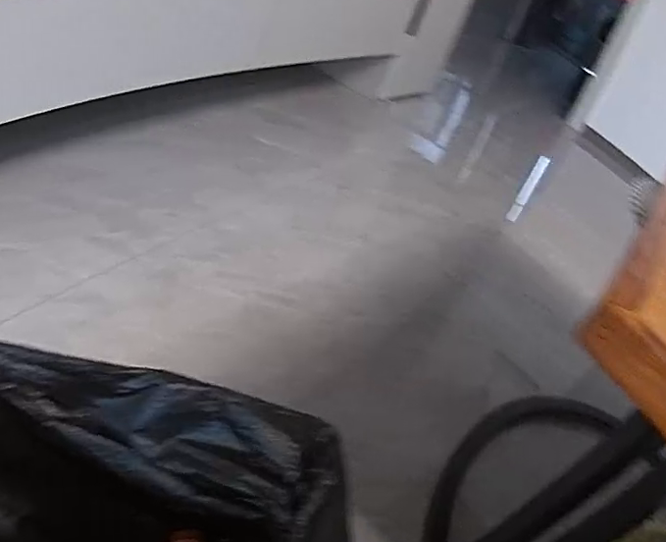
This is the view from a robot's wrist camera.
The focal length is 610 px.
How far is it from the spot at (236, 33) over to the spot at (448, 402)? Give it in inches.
26 in

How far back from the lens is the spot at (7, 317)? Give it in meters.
0.63 m

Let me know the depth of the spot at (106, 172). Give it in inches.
36 in

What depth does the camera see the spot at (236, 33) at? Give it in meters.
0.96 m

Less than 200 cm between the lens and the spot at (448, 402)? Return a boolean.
true

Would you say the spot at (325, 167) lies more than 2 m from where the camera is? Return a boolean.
false

